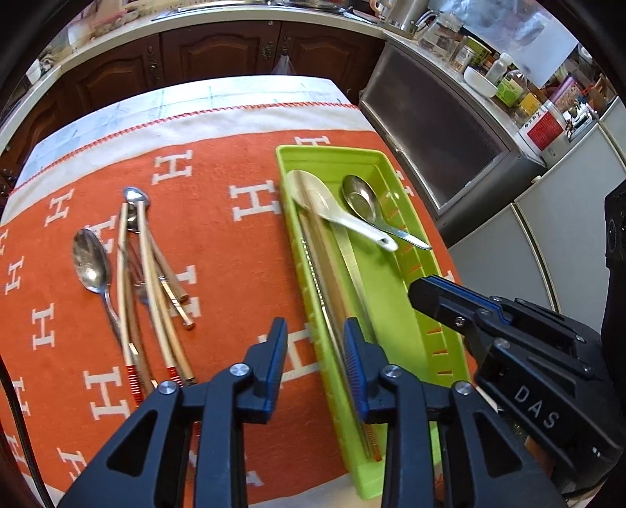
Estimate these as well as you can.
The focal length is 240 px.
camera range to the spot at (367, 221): 233 millimetres.
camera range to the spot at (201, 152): 235 millimetres.
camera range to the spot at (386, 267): 227 millimetres.
